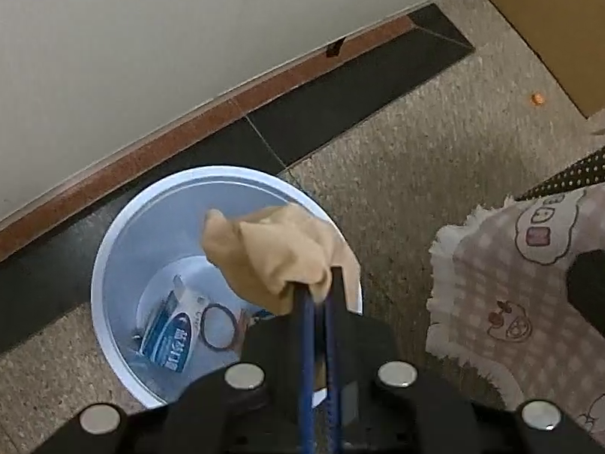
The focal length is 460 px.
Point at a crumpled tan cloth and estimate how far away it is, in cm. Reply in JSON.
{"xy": [270, 253], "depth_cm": 11.5}
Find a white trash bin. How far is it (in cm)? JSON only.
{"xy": [118, 260], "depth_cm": 40.6}
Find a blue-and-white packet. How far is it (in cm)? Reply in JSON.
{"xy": [164, 333], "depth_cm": 55.4}
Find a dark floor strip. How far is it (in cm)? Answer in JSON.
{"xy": [310, 108], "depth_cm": 82.4}
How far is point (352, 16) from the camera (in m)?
0.749
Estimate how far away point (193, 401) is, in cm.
6.9
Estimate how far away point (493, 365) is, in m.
0.447
